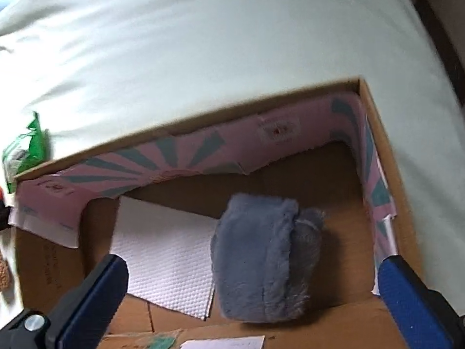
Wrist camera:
Relative to the green packet seen at x=26, y=147, is the camera's pointing error a rightward one?

yes

If you guide a person sharing the camera's view toward the green packet seen at x=26, y=147 by clock directions, with 12 straight ahead, is it closer to 9 o'clock or 3 o'clock?

9 o'clock

